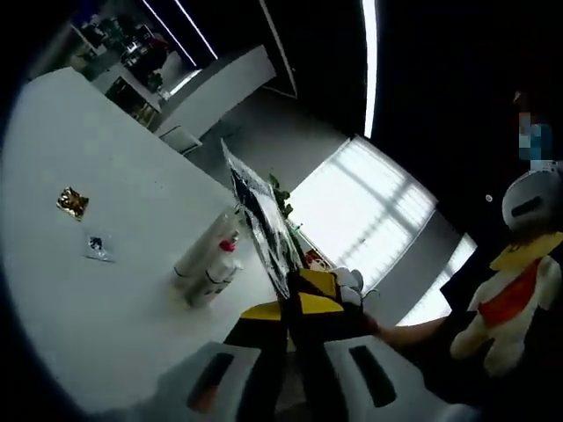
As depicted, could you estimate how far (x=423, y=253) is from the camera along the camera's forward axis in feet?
6.655

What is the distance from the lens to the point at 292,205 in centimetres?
277.4

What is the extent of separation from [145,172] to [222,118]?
364.2 cm

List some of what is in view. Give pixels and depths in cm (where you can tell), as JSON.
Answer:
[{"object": "white table", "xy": [106, 316]}, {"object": "red collar", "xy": [227, 245], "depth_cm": 33.0}, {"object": "white tube", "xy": [204, 244], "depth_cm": 27.8}, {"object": "plush toy", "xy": [519, 263]}, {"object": "thin flat packet", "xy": [262, 221]}, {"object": "gold sachet", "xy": [71, 202]}]

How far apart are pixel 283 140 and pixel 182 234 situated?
9.471 feet

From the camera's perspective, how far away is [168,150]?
2.959ft

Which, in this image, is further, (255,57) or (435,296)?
(255,57)

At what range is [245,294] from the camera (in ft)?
1.589

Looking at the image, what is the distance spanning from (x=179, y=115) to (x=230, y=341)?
3025mm

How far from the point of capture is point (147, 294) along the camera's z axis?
8.42 inches

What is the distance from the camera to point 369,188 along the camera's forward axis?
2.547 m

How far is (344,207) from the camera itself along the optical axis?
2.576 metres

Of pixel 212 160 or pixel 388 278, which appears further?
pixel 212 160

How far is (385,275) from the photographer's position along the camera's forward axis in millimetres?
2101

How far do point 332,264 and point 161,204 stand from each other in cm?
232.0

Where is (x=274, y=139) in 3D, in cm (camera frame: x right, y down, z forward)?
(-20.2, -124.4, 307.7)

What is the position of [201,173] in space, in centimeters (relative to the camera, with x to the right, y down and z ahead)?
(-60.6, -26.9, 123.5)
